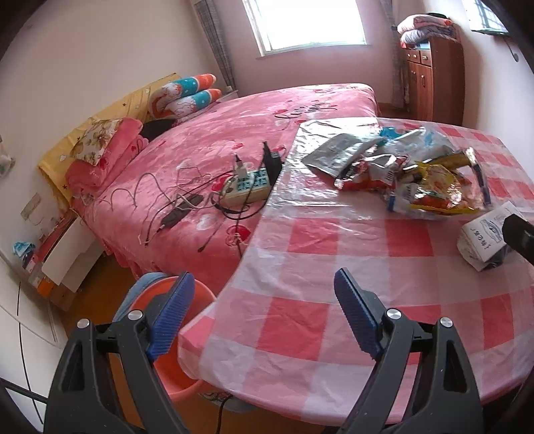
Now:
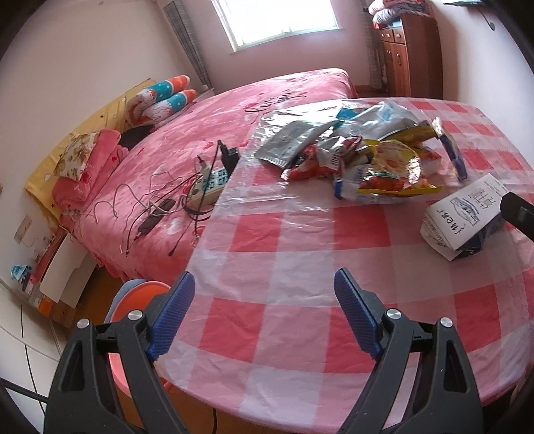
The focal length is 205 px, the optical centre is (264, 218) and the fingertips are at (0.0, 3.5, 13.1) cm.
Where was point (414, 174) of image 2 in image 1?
[456, 196]
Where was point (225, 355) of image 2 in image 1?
[288, 355]
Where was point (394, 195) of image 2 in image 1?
[439, 212]
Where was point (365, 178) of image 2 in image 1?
[416, 195]
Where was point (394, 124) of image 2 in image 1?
[435, 149]
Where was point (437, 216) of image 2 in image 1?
[470, 234]
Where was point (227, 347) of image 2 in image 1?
[289, 346]
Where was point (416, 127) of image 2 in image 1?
[454, 154]
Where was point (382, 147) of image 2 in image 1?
[431, 169]
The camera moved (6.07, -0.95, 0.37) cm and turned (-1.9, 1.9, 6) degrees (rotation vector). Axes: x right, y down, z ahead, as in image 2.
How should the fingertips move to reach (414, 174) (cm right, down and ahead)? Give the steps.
Same point in image 1: (456, 196)
Lens distortion: too large to triangulate
Depth by eye ≈ 14.8 cm
Right of the camera ≈ 13.8 cm
Down from the camera ≈ -4.0 cm
From the fingertips = (right, down, depth) − fingertips = (13.8, -4.0, 14.8) − (0.0, 3.5, 13.1) = (13.8, -7.5, 1.7) cm
Would the fingertips close on that exact spot? no
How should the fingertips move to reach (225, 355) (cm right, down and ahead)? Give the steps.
Same point in image 1: (288, 355)
Lens distortion: too large to triangulate
Depth by eye ≈ 14.7 cm
Right of the camera ≈ -3.4 cm
Down from the camera ≈ 11.9 cm
From the fingertips = (right, down, depth) − fingertips = (-3.4, 11.9, 14.7) − (0.0, 3.5, 13.1) = (-3.4, 8.4, 1.6) cm
Would the fingertips close on that exact spot? no
